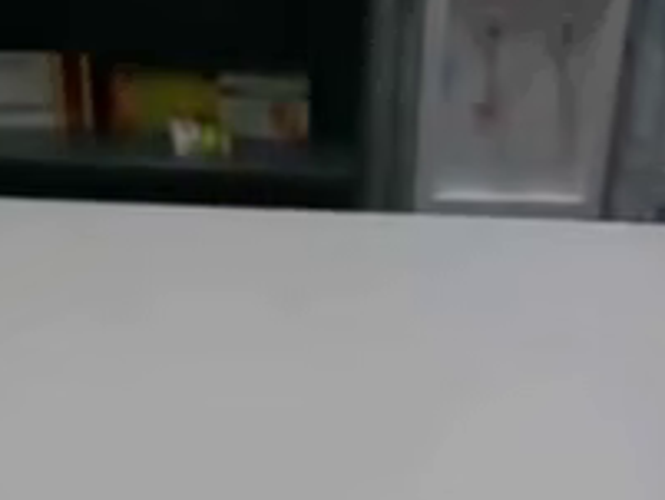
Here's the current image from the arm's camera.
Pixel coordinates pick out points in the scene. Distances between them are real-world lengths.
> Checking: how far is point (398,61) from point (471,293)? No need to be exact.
Around 49 in.
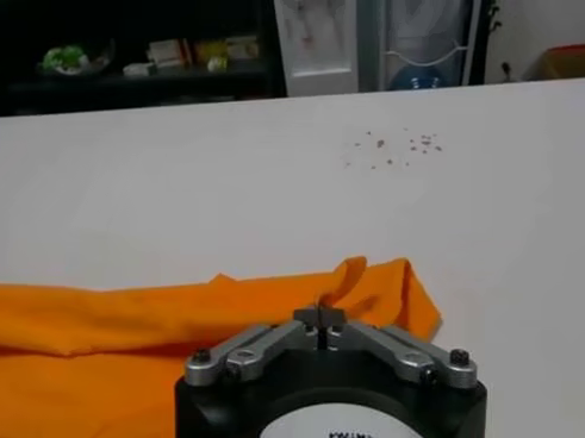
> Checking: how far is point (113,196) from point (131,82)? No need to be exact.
Around 59 in.
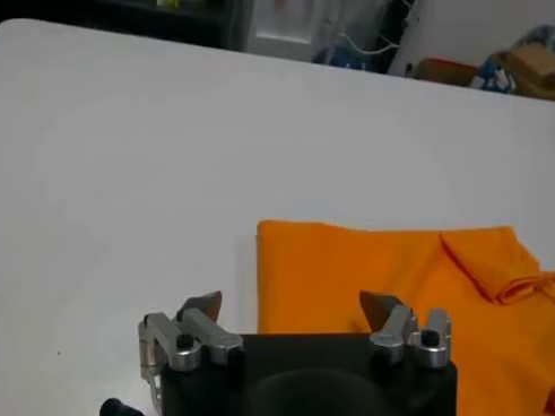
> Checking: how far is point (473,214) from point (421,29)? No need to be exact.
Around 76 in.
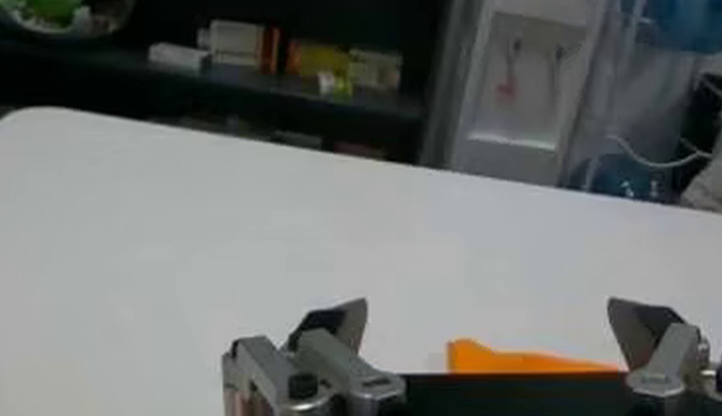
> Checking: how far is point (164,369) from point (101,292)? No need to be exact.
Around 3 in.
